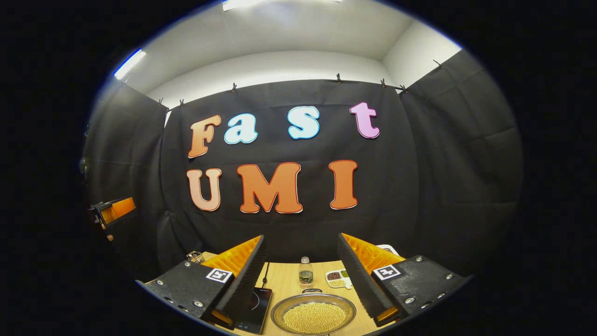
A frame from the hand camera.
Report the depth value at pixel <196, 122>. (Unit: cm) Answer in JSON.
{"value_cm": 82.6}
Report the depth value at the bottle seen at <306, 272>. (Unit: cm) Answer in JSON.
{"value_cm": 43.7}
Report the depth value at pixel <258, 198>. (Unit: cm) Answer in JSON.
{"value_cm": 79.4}
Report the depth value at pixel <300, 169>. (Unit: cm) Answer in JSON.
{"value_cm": 81.2}
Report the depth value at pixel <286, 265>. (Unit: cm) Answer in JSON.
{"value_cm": 66.6}
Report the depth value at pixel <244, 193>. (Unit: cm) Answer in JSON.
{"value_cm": 79.3}
